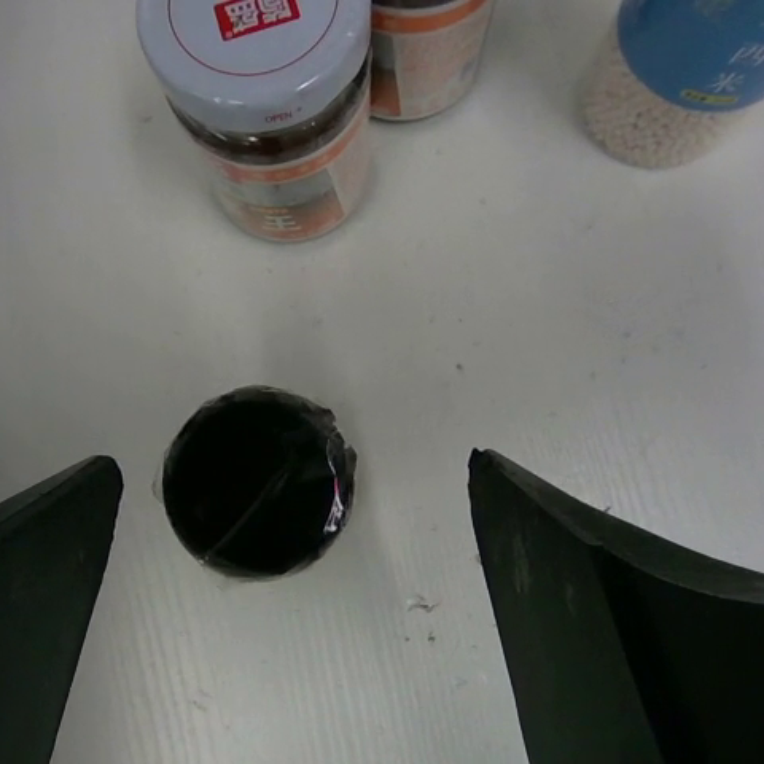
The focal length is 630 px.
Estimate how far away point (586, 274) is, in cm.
23.4
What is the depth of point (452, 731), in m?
0.211
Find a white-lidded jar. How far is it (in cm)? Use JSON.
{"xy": [265, 78], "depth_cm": 15.6}
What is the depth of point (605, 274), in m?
0.233
